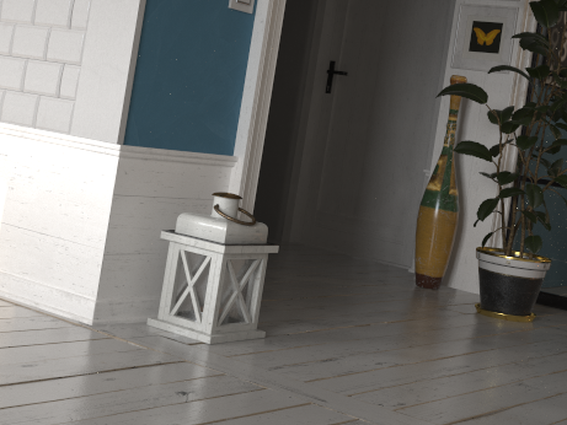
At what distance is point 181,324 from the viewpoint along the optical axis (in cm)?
373

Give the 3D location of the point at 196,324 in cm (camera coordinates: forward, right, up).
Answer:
(369, -28, -37)

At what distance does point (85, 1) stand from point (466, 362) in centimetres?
183

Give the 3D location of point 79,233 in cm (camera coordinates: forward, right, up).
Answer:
(375, -68, -7)

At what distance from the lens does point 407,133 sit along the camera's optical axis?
21.3 feet

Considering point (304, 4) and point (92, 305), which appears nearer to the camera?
point (92, 305)

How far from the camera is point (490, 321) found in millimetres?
4897

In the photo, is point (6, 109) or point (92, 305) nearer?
point (92, 305)

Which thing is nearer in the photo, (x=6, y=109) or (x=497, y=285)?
(x=6, y=109)

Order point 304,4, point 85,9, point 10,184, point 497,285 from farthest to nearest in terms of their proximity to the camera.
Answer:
point 304,4, point 497,285, point 10,184, point 85,9

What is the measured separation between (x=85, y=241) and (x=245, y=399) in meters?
1.01

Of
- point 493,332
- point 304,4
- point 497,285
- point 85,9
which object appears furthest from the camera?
point 304,4

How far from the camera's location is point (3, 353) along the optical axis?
3.16 meters

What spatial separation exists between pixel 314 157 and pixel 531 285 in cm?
225

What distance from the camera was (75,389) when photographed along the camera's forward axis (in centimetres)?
289

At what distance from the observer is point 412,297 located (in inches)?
208

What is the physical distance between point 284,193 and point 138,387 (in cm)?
398

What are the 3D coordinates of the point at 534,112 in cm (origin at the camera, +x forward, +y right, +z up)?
(506, 119, 47)

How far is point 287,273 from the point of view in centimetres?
552

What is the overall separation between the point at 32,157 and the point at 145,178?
1.46ft

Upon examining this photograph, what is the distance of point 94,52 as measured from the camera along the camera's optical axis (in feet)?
12.2

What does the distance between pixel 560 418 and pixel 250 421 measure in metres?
1.02

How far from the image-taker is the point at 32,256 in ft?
12.8
